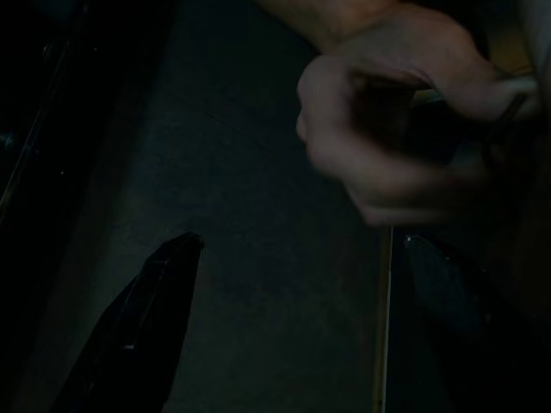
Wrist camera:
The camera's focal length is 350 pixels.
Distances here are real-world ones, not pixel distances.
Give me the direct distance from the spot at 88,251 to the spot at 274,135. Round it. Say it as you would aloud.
Thirty-six centimetres
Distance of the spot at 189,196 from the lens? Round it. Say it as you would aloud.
Forty-nine centimetres
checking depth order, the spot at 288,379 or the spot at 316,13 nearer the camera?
The spot at 316,13
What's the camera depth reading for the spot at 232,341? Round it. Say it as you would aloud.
Fifty-one centimetres
